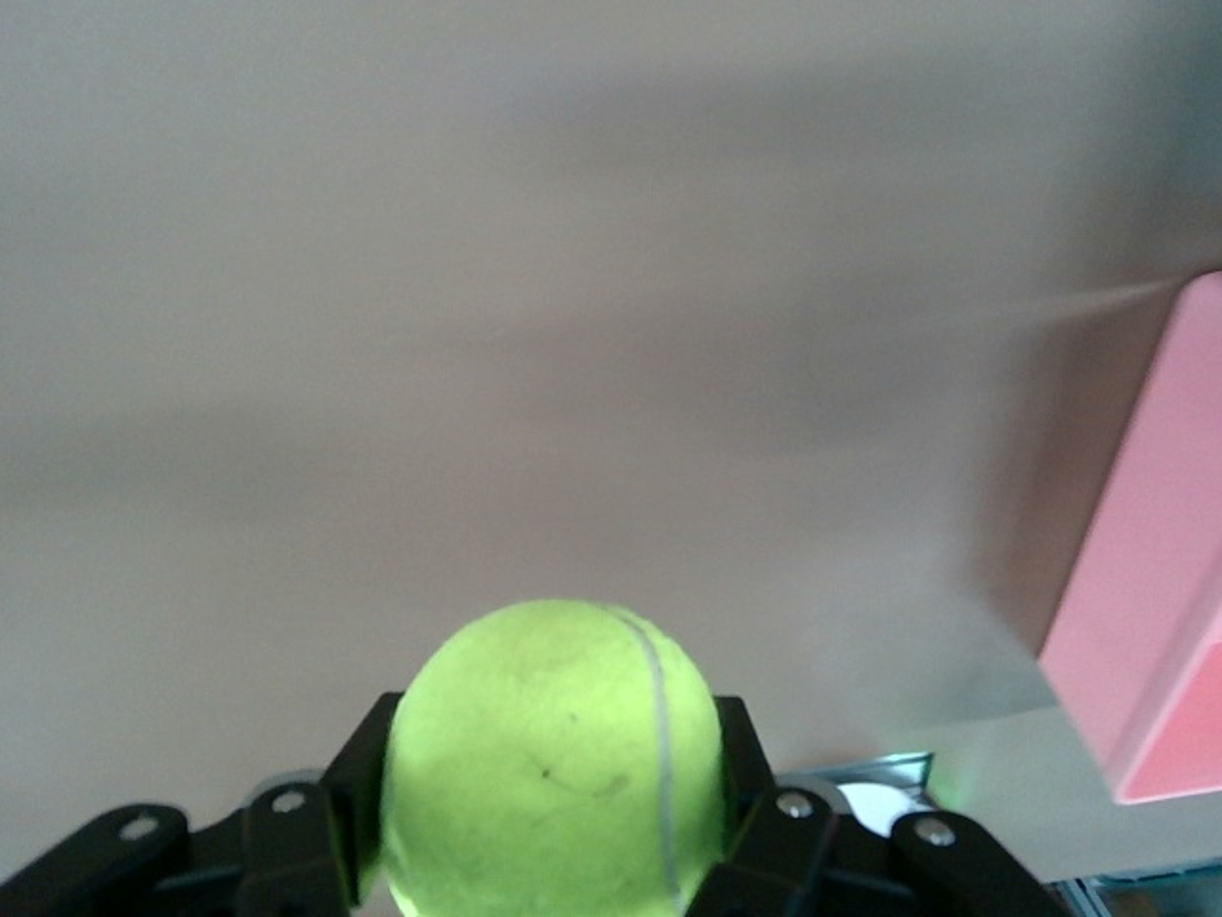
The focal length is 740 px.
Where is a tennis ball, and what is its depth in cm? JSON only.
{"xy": [554, 778], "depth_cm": 11.3}
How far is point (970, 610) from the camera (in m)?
0.488
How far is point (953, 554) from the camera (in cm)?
45.7
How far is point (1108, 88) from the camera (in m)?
0.312
